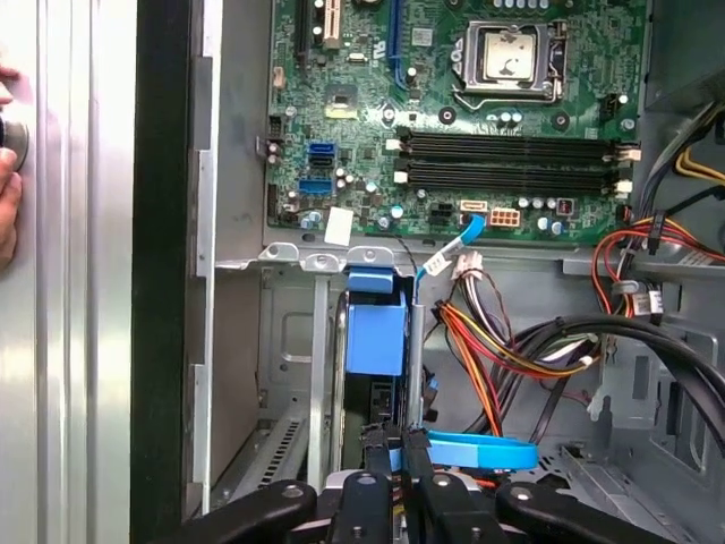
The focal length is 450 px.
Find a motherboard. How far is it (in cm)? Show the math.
Position in the image: (424, 113)
Edges: (268, 111), (636, 122)
Size in pixels = √((636 - 268)² + (122 - 111)²) = 368 px
Actual size ≈ 24.9 cm
Distance from the camera = focal length · actual size / size in pixels = 450 · 24.9 / 368 = 30.4 cm
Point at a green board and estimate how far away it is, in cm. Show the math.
Position in the image: (605, 31)
Edges: (282, 119), (636, 119)
Size in pixels = 636 - 282 = 354 px
Actual size ≈ 24.0 cm
Distance from the camera = focal length · actual size / size in pixels = 450 · 24.0 / 354 = 30.5 cm
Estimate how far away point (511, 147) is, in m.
0.299
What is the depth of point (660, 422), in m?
0.274
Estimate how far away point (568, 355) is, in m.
0.307
